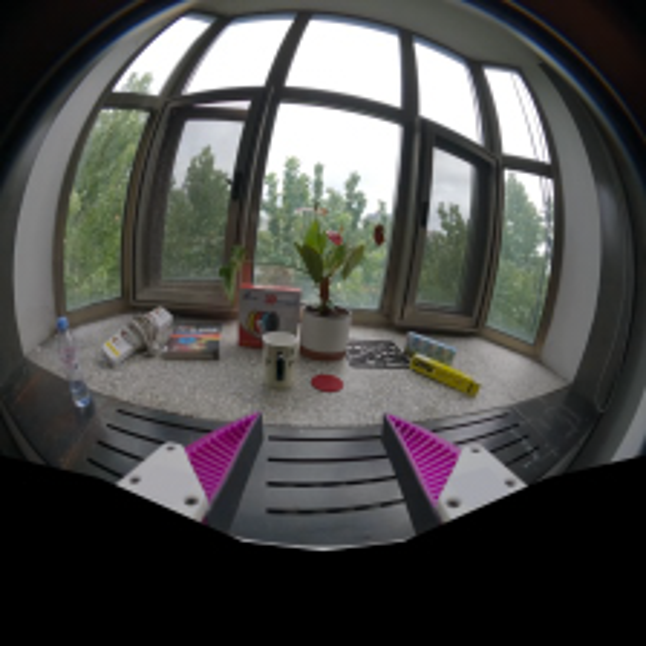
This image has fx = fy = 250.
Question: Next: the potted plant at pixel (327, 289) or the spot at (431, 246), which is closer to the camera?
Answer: the potted plant at pixel (327, 289)

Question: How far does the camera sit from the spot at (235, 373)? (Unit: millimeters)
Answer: Approximately 674 millimeters.

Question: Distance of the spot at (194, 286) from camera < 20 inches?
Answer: No.

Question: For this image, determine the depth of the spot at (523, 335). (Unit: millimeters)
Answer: Roughly 1120 millimeters.

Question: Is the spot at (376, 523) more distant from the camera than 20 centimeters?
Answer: Yes.

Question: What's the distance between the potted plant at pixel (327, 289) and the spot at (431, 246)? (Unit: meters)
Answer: I'd say 0.70 meters.

